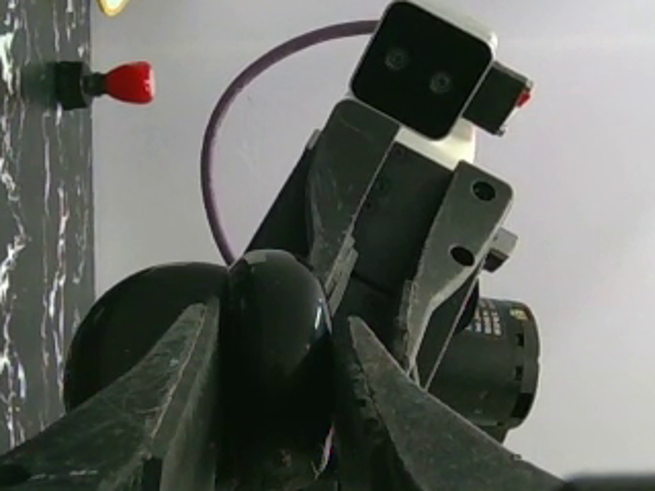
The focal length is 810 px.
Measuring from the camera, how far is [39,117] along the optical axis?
1.965 feet

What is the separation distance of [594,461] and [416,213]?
0.61 m

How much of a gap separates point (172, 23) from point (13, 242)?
1.204 ft

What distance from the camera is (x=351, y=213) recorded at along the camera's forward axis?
0.23 metres

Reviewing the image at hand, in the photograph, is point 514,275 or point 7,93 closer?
point 7,93

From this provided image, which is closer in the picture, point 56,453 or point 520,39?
point 56,453

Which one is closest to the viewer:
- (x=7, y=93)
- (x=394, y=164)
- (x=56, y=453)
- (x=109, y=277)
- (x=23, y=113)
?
(x=56, y=453)

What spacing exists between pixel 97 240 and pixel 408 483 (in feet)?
2.48

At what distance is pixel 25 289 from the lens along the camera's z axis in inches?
21.83

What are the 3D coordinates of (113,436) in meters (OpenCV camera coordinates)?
(-0.024, 0.021, 0.087)

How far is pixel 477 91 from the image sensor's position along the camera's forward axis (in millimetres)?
296

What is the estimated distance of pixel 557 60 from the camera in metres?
0.82

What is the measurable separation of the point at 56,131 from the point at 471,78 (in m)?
0.45

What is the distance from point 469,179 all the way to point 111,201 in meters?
0.59

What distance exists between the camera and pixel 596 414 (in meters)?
0.80

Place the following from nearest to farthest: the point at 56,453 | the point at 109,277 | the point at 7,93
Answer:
the point at 56,453
the point at 7,93
the point at 109,277

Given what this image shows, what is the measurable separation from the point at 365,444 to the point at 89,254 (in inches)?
26.86

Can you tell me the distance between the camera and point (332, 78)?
82.1 centimetres

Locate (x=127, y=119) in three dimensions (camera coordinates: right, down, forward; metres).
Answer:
(-0.203, -0.128, 0.805)

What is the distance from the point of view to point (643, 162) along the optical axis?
0.81 m

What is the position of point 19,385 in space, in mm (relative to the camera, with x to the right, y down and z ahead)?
(-209, 95, 534)

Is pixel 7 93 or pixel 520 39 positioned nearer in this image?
pixel 7 93

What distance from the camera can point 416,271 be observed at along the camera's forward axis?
0.24 meters
